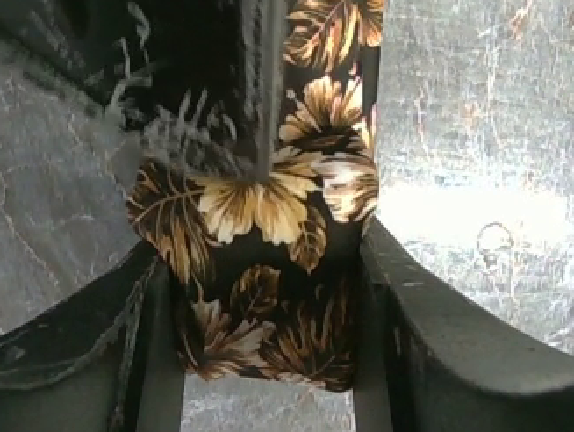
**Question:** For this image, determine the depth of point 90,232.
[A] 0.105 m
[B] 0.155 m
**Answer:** [B]

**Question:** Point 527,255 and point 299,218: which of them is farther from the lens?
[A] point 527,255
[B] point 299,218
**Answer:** [A]

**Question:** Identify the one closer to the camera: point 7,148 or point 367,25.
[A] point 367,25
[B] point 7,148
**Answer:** [A]

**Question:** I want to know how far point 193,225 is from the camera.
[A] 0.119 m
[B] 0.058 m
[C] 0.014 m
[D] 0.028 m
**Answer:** [A]

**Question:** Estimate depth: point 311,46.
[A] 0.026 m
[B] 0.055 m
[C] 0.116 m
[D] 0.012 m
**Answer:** [C]

